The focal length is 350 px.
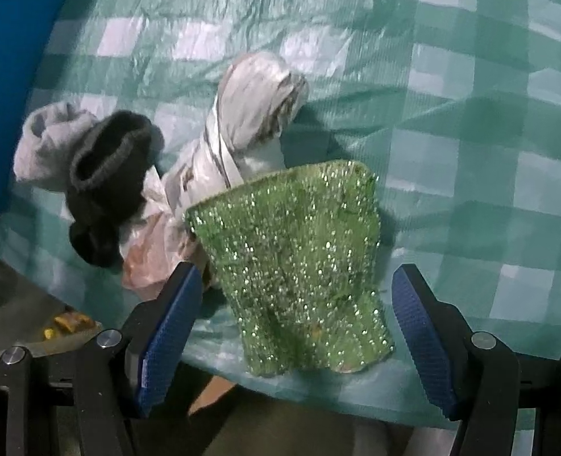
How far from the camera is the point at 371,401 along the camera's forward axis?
17.3 centimetres

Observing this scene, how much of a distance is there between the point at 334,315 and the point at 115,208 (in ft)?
0.404

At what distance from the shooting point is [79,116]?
17.9 centimetres

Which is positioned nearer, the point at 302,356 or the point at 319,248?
the point at 319,248

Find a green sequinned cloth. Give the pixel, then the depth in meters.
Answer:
[300, 262], 0.151 meters

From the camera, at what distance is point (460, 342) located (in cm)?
7.5

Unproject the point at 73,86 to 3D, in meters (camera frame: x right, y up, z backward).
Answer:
(-0.154, 0.098, -0.209)

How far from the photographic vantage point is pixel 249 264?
150mm

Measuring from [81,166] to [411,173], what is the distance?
0.164 meters

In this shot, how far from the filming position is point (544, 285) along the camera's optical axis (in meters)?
0.149

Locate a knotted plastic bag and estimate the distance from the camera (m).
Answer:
(249, 115), 0.135 m

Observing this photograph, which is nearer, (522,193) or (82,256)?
(522,193)

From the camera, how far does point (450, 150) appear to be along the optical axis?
158mm

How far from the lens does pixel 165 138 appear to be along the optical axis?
0.192m

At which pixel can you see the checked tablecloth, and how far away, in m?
(482, 41), 0.148 m

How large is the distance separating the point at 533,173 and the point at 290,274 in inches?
5.33

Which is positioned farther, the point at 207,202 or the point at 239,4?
the point at 239,4

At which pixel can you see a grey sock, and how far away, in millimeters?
[46, 144], 157 millimeters

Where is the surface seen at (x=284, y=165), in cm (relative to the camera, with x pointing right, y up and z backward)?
(0.2, 2.9, -16.2)

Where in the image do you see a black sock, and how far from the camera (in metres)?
[106, 178], 0.156 metres

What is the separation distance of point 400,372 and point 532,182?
12.2 centimetres

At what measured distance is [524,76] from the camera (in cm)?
14.4
